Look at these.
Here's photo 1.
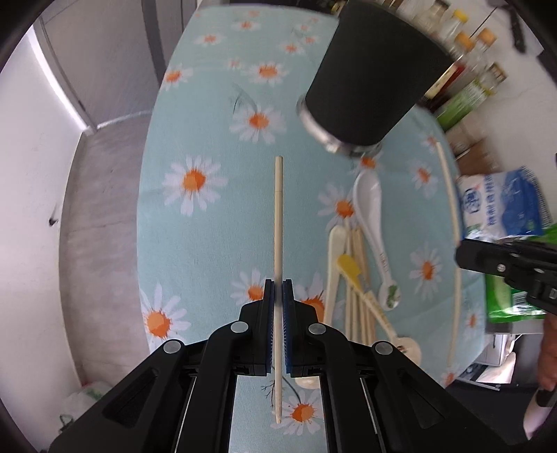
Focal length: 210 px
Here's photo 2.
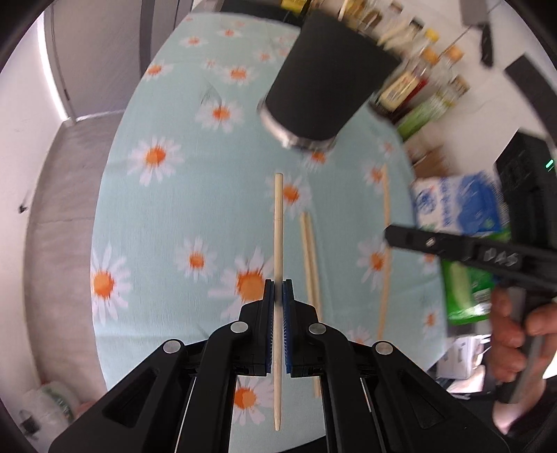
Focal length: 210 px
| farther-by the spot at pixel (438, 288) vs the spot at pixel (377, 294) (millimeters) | 56 |
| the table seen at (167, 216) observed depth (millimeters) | 177 |
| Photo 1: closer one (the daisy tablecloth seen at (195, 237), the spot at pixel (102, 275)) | daisy tablecloth seen at (195, 237) |
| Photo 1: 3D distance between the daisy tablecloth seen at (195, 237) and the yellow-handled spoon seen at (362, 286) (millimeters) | 155 |
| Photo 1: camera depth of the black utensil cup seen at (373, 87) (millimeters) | 140 |
